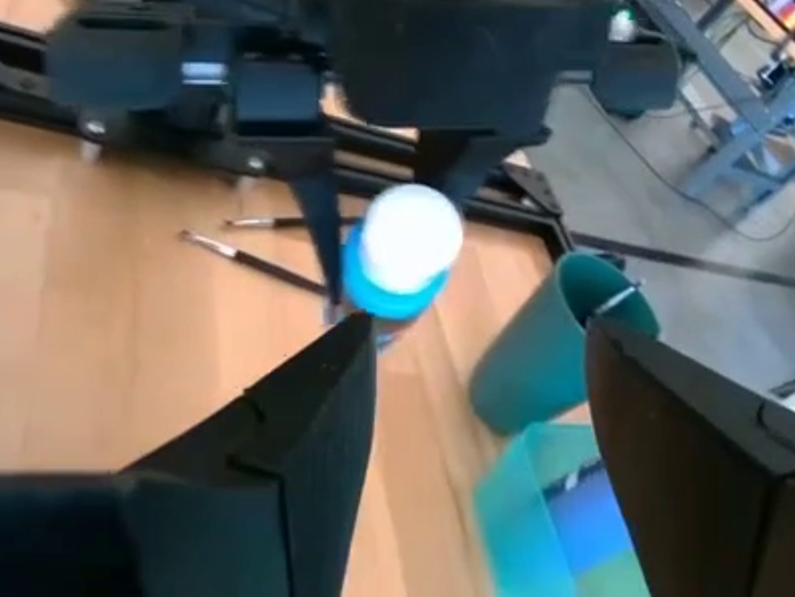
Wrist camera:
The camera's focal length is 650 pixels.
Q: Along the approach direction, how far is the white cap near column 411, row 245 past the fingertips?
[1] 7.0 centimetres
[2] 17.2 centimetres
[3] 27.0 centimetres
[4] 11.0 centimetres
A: 1
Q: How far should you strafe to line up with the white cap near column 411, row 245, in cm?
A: left: 1.5 centimetres
